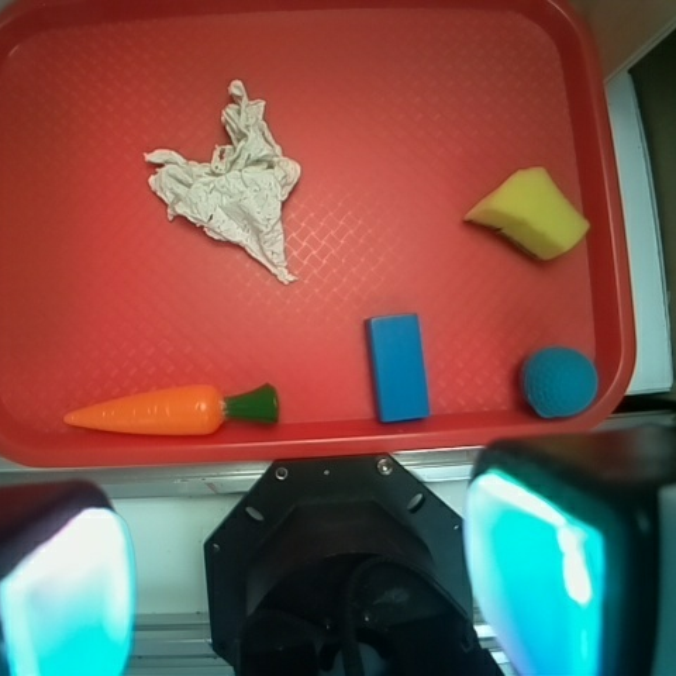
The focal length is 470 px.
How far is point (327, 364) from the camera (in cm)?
28.3
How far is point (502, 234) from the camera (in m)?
0.292
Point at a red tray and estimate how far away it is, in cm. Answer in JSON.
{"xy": [406, 104], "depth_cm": 29.4}
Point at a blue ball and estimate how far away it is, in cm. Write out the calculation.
Pixel: (559, 380)
Edge pixels: (523, 382), (597, 382)
Size in the image = 597 - 523 = 74 px
Actual size ≈ 4.3 cm
Depth = focal length × actual size / size in the image = 470 × 4.3 / 74 = 27.3 cm
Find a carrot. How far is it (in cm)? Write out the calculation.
Pixel: (193, 409)
Edge pixels: (79, 409), (278, 409)
Size in the image = 278 - 79 = 199 px
Actual size ≈ 11.6 cm
Depth = focal length × actual size / size in the image = 470 × 11.6 / 199 = 27.4 cm
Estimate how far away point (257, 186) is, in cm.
25.6
